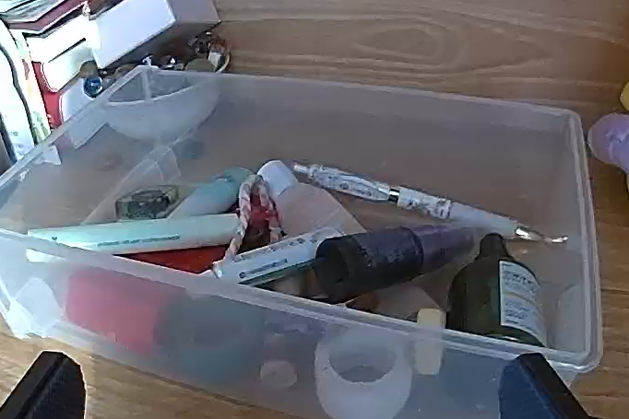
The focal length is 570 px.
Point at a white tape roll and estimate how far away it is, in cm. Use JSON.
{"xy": [362, 370], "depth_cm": 18.1}
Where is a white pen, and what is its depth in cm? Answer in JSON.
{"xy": [347, 183], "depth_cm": 31.7}
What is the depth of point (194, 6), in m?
0.375
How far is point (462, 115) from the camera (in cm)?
27.5
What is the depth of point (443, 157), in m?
0.293
